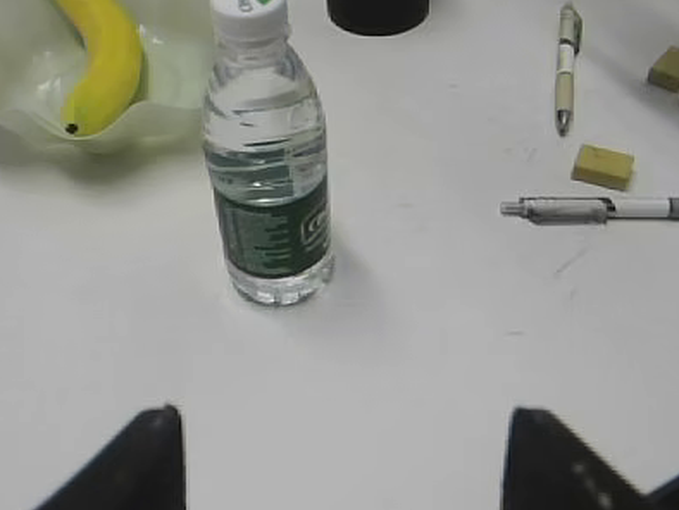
(1) How far away from the viewer does the point at x=397, y=405 sit? (Unit: mm) Reply in plain English.
Solution: 410 mm or so.
(2) the depth at the point at x=474, y=228? (Unit: mm) Reply in plain English.
Solution: Looks like 487 mm.
(3) Report the depth value at the point at x=533, y=379. (Unit: mm) Reply in plain English.
Solution: Maybe 418 mm.
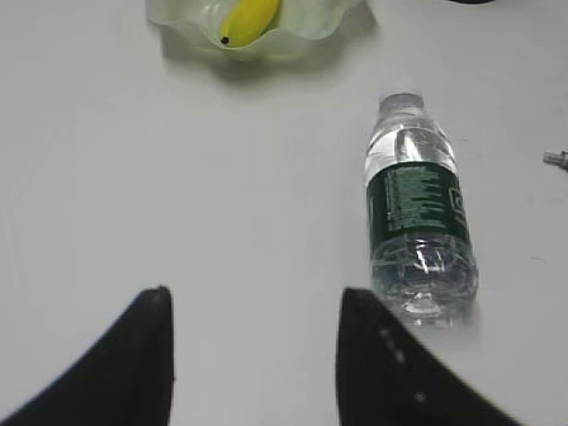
(4) How far away from the viewer does the point at x=128, y=400 sit? (Unit: mm) Reply in plain English.
Solution: 84 mm or so.
(5) the depth at the point at x=566, y=422? (Unit: mm) Reply in plain English.
Solution: Looks like 356 mm.
(6) Report the depth value at the point at x=350, y=170. (Unit: mm) Reply in plain English.
Solution: Maybe 462 mm.
